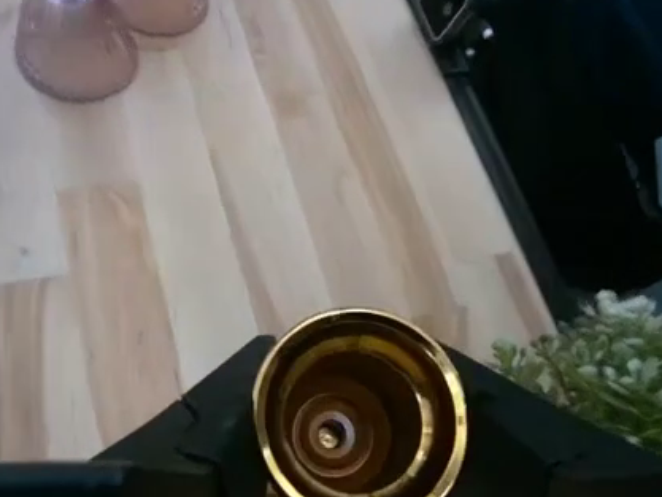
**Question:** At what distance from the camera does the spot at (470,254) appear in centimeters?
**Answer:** 37.2 centimeters

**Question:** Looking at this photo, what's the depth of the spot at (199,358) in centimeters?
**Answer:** 28.1 centimeters

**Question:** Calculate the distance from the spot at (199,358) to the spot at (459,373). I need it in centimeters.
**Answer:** 22.1 centimeters

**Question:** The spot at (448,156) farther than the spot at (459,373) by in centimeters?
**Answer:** 31.7 centimeters

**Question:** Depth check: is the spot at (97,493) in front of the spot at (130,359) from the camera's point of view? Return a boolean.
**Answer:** true

